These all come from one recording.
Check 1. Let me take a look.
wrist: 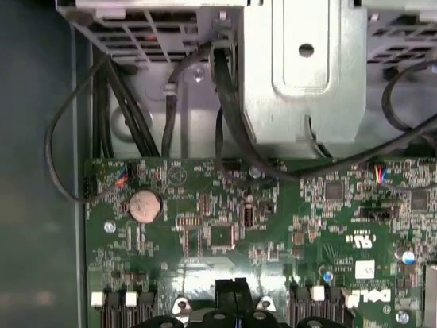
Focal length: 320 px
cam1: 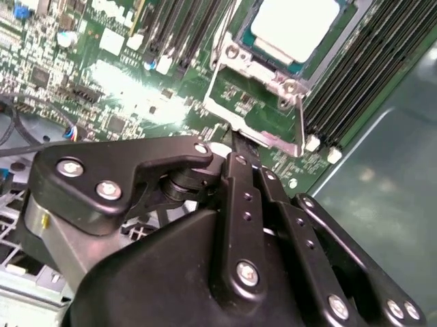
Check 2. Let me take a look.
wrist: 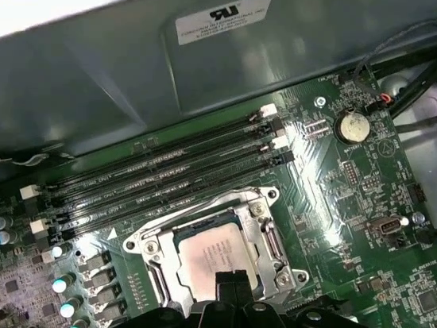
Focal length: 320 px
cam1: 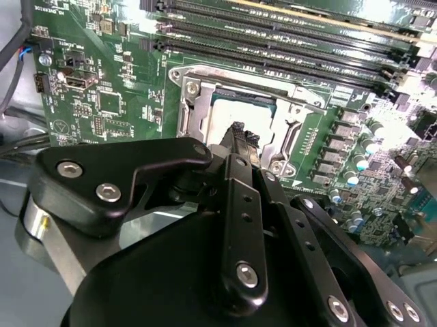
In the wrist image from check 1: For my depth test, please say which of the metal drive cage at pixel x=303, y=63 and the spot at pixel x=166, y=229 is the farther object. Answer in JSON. {"value": "spot at pixel x=166, y=229"}
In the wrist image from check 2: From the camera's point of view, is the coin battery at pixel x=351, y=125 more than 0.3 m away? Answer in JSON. {"value": false}
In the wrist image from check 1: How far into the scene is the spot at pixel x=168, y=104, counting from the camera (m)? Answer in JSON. {"value_m": 0.215}
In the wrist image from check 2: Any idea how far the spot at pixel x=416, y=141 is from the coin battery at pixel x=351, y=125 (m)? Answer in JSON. {"value_m": 0.064}
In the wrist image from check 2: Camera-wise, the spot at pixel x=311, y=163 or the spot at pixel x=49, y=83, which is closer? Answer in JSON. {"value": "spot at pixel x=49, y=83"}
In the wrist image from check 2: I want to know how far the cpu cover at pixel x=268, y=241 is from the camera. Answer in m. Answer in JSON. {"value_m": 0.195}
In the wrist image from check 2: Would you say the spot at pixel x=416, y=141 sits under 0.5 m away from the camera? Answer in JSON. {"value": true}
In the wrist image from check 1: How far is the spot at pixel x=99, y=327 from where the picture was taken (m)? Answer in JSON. {"value_m": 0.205}
